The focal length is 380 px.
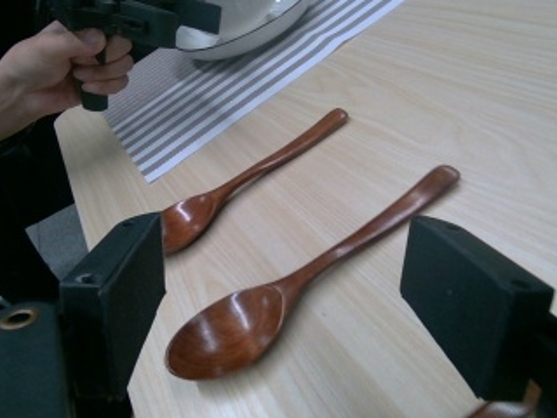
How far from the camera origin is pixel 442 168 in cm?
22.0

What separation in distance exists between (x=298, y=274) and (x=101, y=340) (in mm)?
141

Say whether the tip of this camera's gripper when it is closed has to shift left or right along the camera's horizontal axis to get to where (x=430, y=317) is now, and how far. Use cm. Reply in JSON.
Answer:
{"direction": "right", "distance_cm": 3.7}

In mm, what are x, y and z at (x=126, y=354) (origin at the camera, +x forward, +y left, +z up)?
(74, 31, -29)

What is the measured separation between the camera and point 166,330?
0.715ft

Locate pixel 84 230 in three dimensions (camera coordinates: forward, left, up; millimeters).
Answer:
(314, 168, -19)

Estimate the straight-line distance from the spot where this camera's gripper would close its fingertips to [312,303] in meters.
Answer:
0.098

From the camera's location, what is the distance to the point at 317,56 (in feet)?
1.214

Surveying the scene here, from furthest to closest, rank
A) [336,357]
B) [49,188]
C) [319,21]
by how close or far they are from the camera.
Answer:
[49,188] > [319,21] > [336,357]

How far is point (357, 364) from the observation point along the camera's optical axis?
17.2 centimetres

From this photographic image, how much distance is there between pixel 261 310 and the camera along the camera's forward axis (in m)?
0.193

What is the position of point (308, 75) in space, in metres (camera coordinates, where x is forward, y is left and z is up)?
(0.351, -0.027, 0.123)

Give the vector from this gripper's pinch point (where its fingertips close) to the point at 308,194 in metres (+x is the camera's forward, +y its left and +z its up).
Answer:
(0.139, -0.020, 0.016)

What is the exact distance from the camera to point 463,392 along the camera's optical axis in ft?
0.502

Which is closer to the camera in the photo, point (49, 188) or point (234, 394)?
point (234, 394)

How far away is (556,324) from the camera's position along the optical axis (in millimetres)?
72

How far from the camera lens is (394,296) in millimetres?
188

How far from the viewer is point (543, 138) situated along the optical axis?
0.722 feet

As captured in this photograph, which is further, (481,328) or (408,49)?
(408,49)

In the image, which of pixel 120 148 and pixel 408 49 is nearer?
pixel 408 49

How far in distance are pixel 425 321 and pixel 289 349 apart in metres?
0.103

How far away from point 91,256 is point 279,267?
15.3 centimetres

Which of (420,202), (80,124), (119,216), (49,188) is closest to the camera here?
(420,202)

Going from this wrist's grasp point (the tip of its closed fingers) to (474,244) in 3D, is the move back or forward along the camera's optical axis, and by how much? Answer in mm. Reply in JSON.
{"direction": "back", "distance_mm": 26}

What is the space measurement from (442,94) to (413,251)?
0.205 m

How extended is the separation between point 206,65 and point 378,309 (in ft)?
1.223

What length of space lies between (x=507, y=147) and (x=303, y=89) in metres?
0.172
